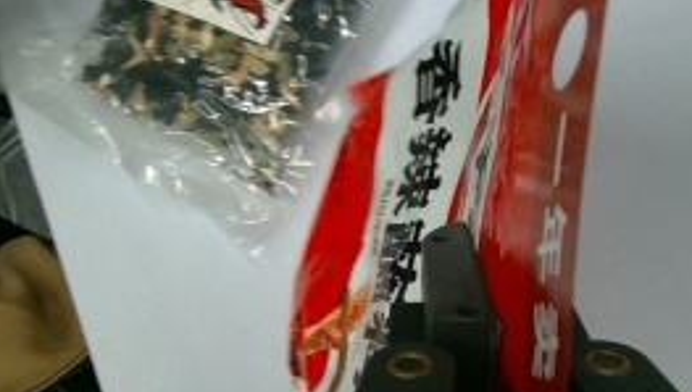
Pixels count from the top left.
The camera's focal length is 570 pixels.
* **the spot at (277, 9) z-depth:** 28.4 cm
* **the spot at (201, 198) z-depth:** 29.7 cm
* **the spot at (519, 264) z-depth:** 7.5 cm
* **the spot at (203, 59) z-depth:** 29.3 cm
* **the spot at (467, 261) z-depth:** 9.3 cm
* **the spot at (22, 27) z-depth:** 40.3 cm
